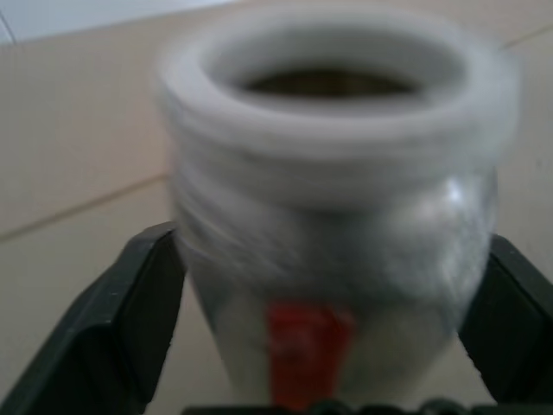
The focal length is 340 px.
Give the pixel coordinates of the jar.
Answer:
[336, 216]

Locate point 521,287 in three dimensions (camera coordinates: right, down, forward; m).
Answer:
(0.048, 0.015, 0.066)

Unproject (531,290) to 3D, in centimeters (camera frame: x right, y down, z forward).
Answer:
(4.9, 1.6, 6.5)

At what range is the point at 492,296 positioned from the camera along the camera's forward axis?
7.2 cm

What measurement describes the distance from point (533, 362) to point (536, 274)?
0.017 m

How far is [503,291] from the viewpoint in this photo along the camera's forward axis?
6.9 cm

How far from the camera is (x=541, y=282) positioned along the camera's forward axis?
0.219 feet

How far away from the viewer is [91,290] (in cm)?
6.5

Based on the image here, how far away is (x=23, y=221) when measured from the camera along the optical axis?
0.175 metres

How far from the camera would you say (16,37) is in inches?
16.42

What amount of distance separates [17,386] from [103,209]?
0.466 ft

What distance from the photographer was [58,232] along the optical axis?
0.553ft

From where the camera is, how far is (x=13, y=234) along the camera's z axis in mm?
168
